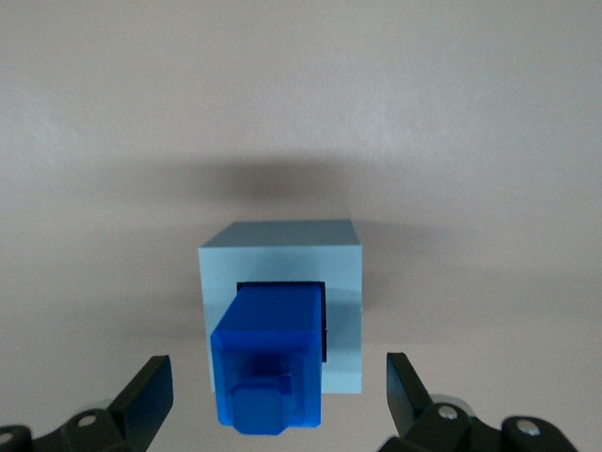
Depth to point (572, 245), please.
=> 27.5 cm
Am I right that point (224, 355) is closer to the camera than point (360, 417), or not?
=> yes
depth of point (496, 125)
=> 26.2 cm
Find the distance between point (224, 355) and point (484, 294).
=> 22.1 cm
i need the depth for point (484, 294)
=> 28.5 cm
